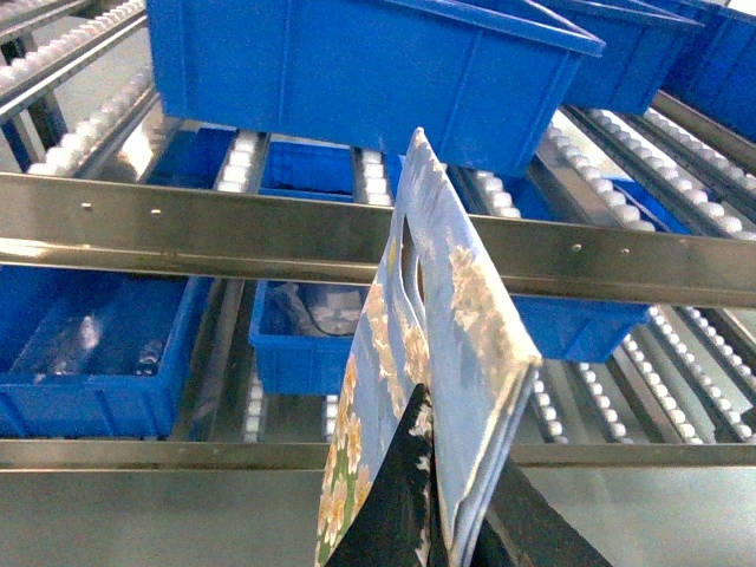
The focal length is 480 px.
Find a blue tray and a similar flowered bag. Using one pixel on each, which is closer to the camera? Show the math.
Blue tray: pixel (345, 71), depth: about 49.3 cm
Similar flowered bag: pixel (423, 419), depth: about 8.0 cm
Comparison: 8.0 < 49.3
Closer: similar flowered bag
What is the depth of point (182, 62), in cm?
47.3
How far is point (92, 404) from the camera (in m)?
0.720
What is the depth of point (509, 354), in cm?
6.3
